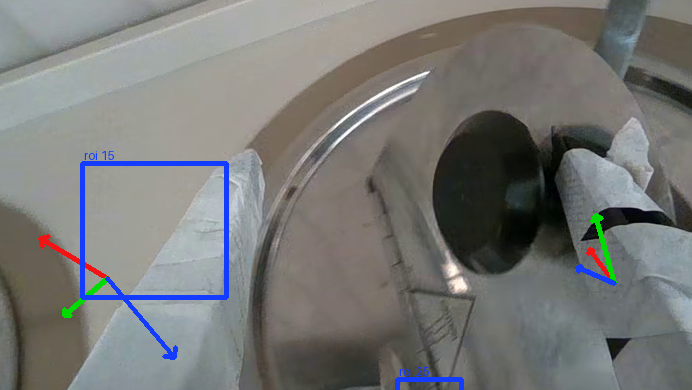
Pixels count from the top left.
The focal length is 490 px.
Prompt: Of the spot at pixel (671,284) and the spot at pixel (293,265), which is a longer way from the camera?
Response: the spot at pixel (293,265)

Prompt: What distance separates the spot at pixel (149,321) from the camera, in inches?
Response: approx. 2.7 in

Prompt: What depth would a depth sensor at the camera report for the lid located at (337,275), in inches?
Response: approx. 8.5 in

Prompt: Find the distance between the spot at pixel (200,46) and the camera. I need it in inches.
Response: approx. 11.7 in

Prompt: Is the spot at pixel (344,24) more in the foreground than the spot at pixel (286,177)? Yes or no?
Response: no

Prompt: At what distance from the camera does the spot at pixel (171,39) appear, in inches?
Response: approx. 11.5 in

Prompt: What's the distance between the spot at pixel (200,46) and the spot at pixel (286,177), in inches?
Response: approx. 4.5 in

